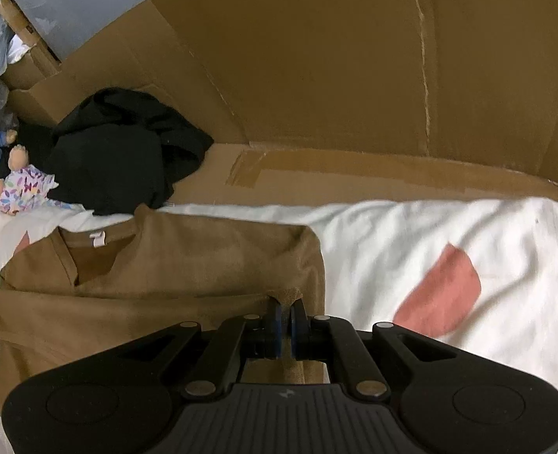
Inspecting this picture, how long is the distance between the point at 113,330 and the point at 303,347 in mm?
249

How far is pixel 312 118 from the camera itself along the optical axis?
27.5 centimetres

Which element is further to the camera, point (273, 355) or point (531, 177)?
point (531, 177)

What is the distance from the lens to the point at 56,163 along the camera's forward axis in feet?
1.086

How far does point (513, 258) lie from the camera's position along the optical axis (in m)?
0.156

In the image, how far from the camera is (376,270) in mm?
202

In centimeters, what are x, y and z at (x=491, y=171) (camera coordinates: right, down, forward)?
(20.1, -5.5, 21.9)

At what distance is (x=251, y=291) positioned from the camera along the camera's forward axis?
0.217 meters

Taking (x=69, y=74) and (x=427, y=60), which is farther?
(x=69, y=74)

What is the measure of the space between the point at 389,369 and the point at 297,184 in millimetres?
242

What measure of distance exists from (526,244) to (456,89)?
0.128 metres

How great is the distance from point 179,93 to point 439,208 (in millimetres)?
318

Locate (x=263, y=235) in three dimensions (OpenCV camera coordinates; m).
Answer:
(-0.013, 0.007, 0.236)

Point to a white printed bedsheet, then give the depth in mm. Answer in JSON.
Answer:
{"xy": [447, 236], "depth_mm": 187}

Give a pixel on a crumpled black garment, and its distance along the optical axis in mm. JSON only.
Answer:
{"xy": [122, 150], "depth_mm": 331}

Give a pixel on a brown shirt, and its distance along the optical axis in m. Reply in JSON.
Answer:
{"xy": [165, 278], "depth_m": 0.253}

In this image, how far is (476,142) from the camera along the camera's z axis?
0.689 ft

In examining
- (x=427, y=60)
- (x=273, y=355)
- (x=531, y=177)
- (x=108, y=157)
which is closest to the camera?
(x=273, y=355)

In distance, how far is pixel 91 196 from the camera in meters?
0.350

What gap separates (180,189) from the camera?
0.364 meters
